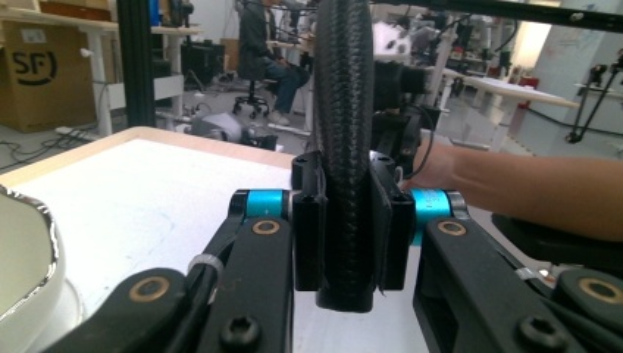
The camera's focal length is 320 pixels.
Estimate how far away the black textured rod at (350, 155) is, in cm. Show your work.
Real size ≈ 1.3 cm
Edge pixels: (322, 156), (368, 155)
Size in the image = √((368 - 322)² + (156 - 155)²) = 46 px
Distance = focal length × real size / size in the image = 320 × 1.3 / 46 = 9.0 cm
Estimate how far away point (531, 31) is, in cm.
421.8
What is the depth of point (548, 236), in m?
0.348
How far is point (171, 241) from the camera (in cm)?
32.0
